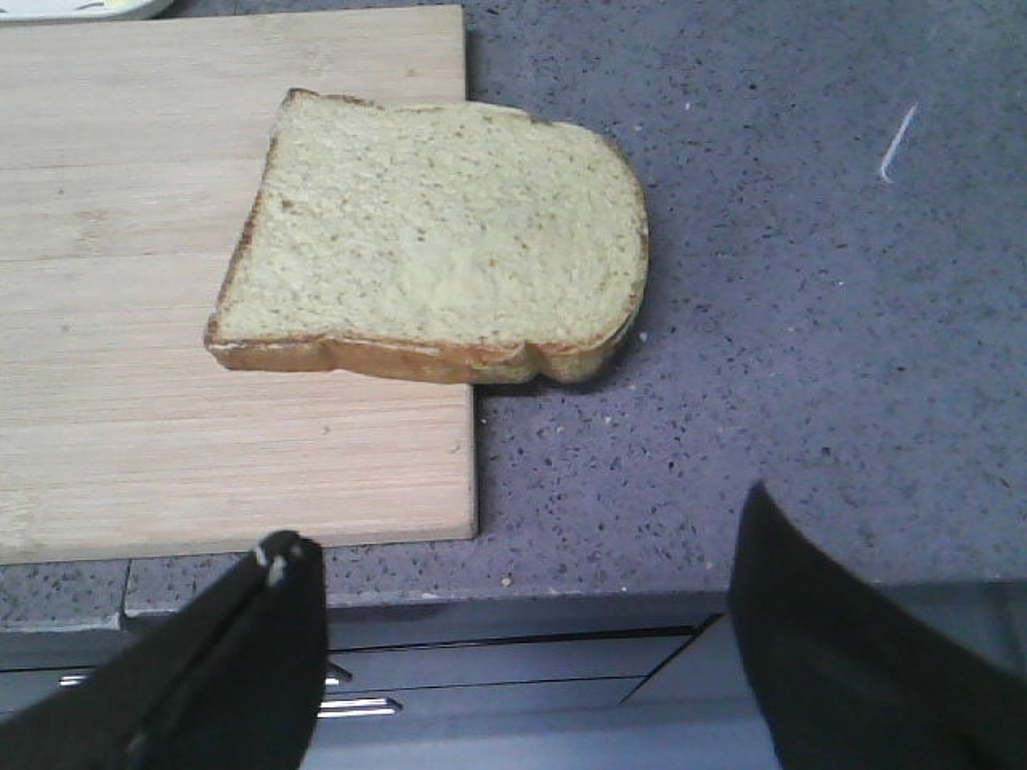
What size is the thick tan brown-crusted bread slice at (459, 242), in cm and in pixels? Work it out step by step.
True size ≈ 14.1 cm
Opposite edges: (244, 227), (647, 256)
Apparent size = √((647 - 244)² + (256 - 227)²) = 404 px
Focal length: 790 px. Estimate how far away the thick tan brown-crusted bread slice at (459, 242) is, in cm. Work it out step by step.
Depth = focal length × true size / apparent size = 790 × 14.1 / 404 = 27.6 cm
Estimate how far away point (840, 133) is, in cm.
33.7
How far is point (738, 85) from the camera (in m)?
0.35
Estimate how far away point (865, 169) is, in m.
0.33
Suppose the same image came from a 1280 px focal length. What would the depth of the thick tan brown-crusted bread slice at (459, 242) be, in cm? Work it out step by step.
Depth = focal length × true size / apparent size = 1280 × 14.1 / 404 = 44.7 cm
